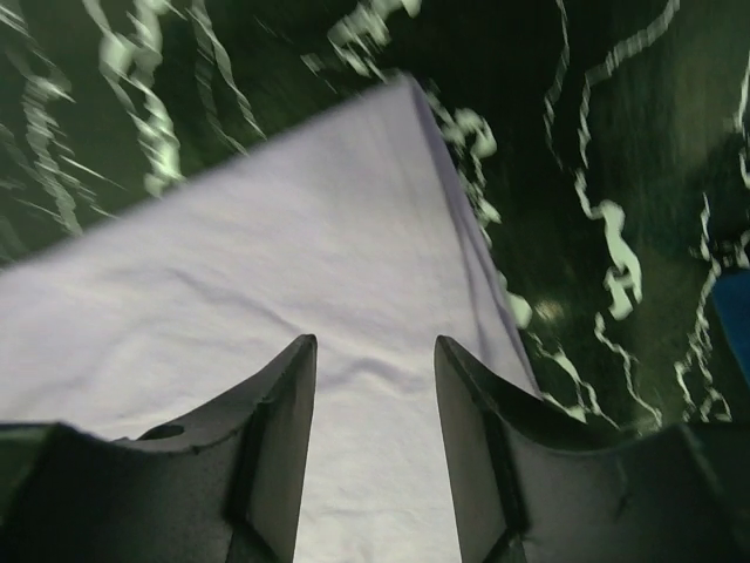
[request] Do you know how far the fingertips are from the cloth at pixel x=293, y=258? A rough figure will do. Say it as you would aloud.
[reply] Eighty-eight millimetres
